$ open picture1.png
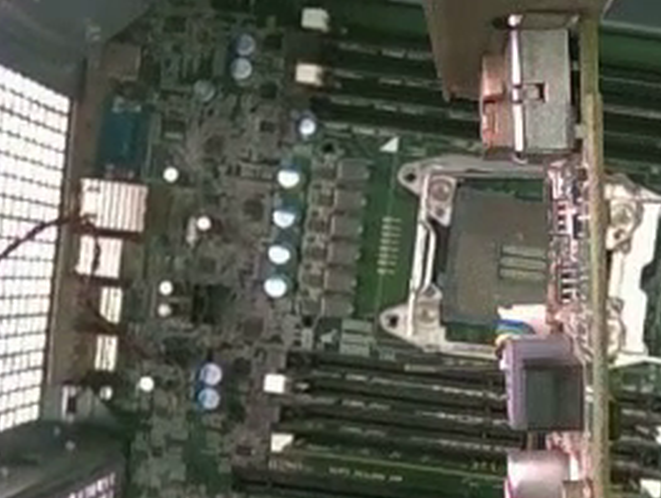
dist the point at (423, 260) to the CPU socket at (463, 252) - 16 millimeters
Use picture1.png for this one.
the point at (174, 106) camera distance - 395 millimeters
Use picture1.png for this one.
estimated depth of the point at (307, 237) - 386 millimeters
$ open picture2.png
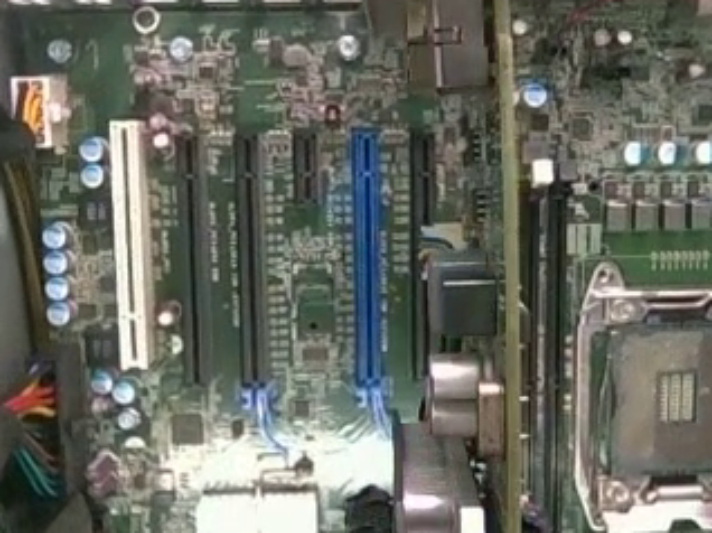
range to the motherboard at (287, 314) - 320 millimeters
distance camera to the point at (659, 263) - 319 millimeters
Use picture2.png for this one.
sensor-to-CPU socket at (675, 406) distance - 326 millimeters
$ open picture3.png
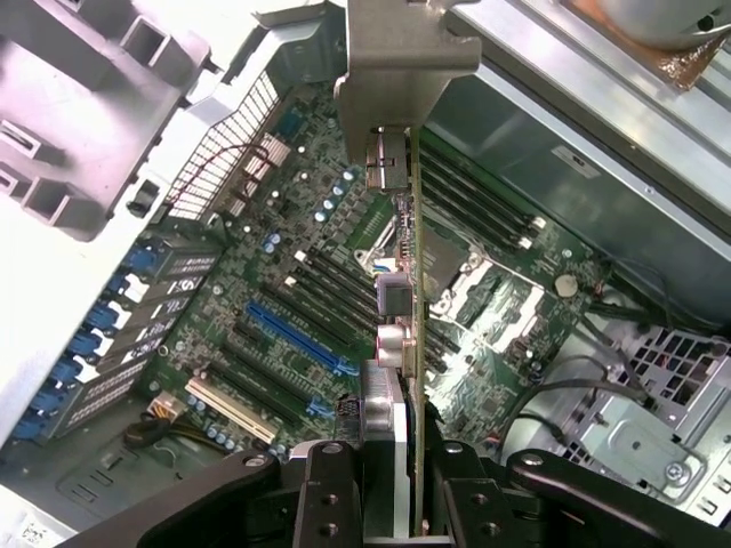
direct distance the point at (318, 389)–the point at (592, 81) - 365 millimeters
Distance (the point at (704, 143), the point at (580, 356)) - 227 millimeters
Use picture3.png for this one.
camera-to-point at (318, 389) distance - 386 millimeters
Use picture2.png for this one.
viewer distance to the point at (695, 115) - 313 millimeters
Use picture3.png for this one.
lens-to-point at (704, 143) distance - 403 millimeters
